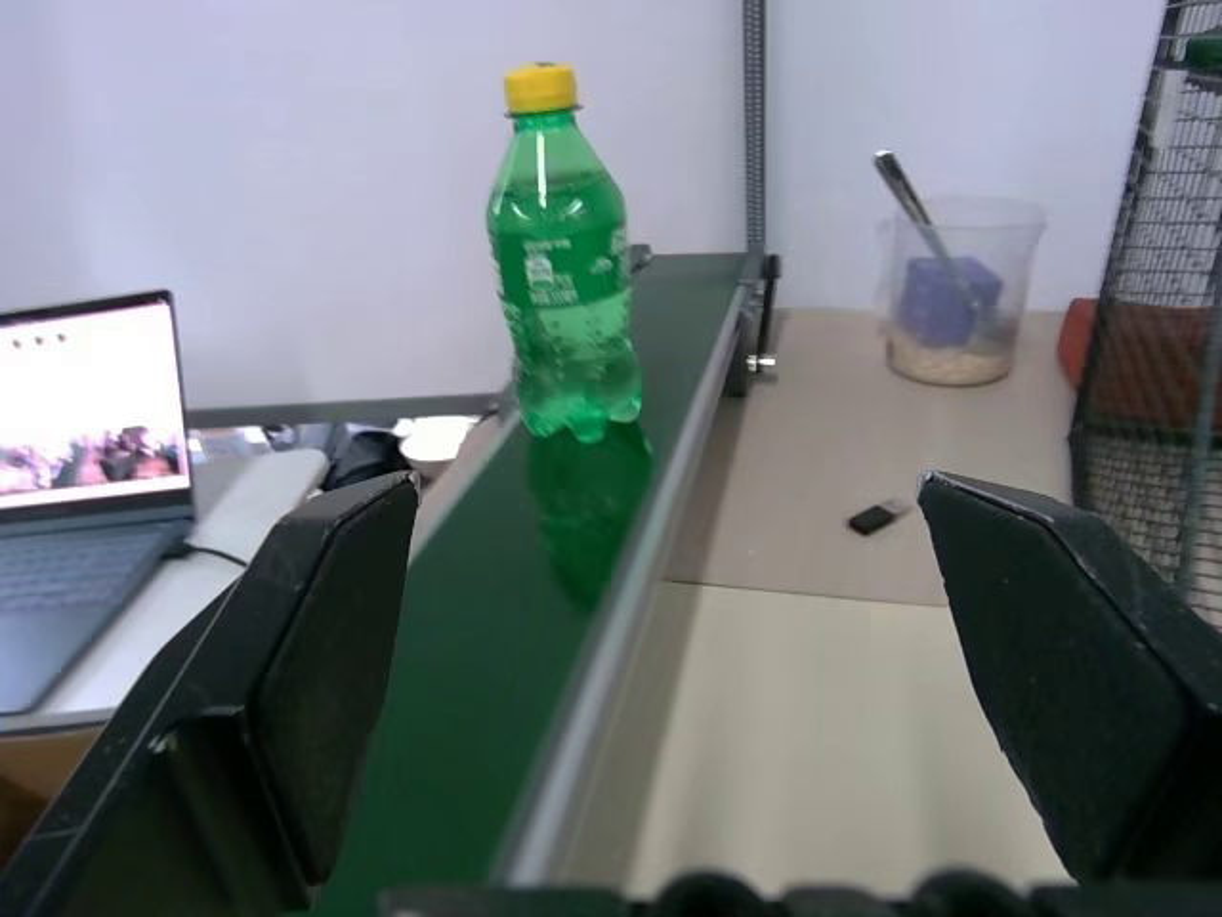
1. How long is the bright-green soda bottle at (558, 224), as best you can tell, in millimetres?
169 mm
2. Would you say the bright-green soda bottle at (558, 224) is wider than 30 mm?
yep
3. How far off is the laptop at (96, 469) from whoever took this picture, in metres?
0.756 m
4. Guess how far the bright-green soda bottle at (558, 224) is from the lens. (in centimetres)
32.4 cm
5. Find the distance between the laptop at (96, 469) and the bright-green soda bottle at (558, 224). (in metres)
0.666 m
